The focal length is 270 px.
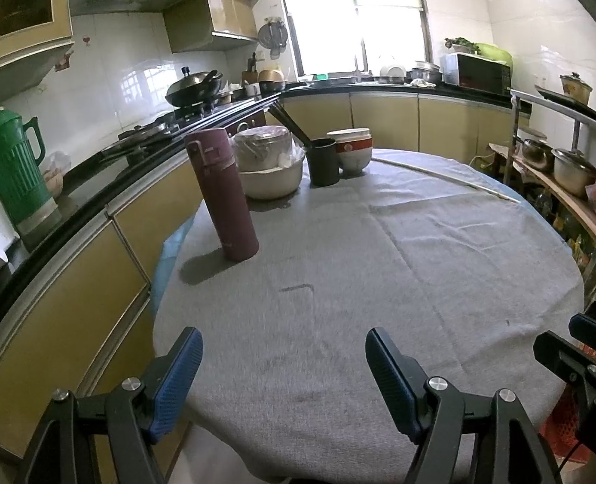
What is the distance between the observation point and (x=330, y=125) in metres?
1.564

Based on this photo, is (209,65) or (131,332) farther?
(209,65)

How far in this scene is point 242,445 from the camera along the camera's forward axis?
0.206 meters

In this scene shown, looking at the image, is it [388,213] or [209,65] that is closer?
[388,213]

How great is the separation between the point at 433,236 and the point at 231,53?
87.58 inches

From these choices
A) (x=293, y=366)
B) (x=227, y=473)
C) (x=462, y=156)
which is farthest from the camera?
(x=462, y=156)

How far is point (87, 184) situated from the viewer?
2.206ft

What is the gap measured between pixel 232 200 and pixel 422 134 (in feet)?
4.957

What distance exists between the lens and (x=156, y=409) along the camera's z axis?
60mm

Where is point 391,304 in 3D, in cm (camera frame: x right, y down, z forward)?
(12.4, 8.1, 32.8)

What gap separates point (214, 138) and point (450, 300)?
0.393 metres

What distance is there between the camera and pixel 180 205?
0.687 meters

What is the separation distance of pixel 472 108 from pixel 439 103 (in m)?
0.227

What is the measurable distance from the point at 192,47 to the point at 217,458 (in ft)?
6.894

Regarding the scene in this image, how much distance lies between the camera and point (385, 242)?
0.433m

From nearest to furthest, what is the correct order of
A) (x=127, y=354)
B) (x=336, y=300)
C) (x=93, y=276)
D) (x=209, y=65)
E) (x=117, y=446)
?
(x=117, y=446) < (x=336, y=300) < (x=93, y=276) < (x=127, y=354) < (x=209, y=65)

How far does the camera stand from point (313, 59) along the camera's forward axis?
1.835m

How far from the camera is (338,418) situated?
219mm

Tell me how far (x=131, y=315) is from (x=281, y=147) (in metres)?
0.518

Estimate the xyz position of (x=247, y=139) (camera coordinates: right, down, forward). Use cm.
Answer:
(-10.5, -22.1, 53.2)

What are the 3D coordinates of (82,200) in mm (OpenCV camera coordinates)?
(-464, -102, 428)

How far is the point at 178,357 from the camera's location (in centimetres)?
8.7

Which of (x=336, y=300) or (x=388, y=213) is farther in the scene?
(x=388, y=213)
